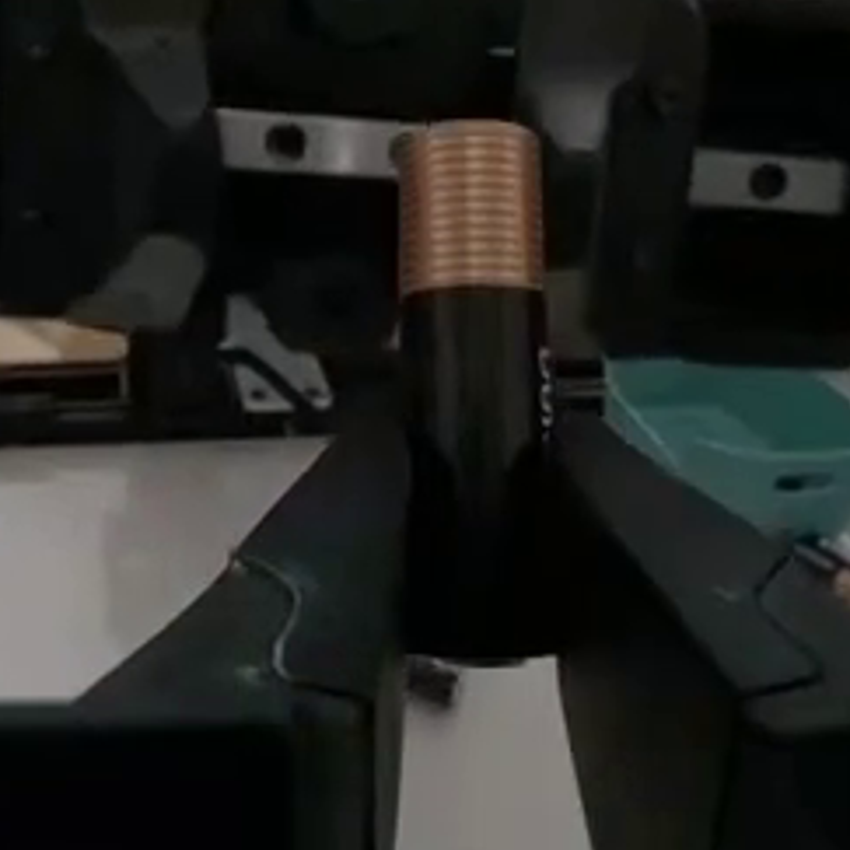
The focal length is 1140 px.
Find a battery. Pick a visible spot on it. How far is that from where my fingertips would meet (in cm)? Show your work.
Where the fingertips would meet: pixel (466, 461), depth ~ 10.9 cm
Battery: pixel (459, 281), depth ~ 10.5 cm
Ahead = object depth - fingertip depth = 10.5 - 10.9 = -0.4 cm
Right of the fingertips ~ -0.1 cm
Down from the fingertips ~ -1.7 cm
Distance = sqrt(ahead**2 + right**2 + down**2) = sqrt((-0.4)**2 + (-0.1)**2 + (-1.7)**2) = 1.7 cm
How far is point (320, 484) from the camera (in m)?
0.087
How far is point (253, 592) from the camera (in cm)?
6.9
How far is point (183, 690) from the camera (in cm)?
5.7
